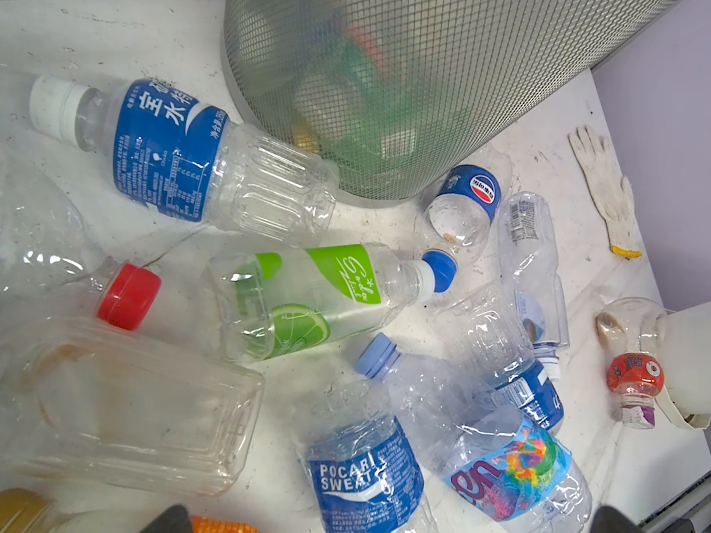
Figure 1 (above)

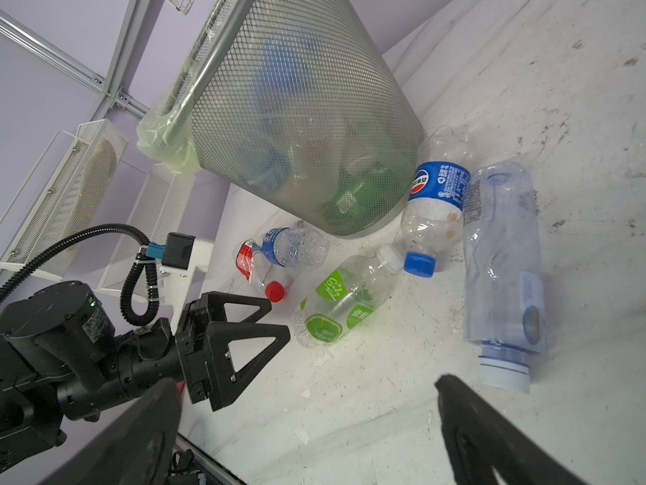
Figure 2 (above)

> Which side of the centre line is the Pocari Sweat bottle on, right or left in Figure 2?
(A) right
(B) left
(A)
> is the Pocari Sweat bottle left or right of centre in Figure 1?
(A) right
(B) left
(B)
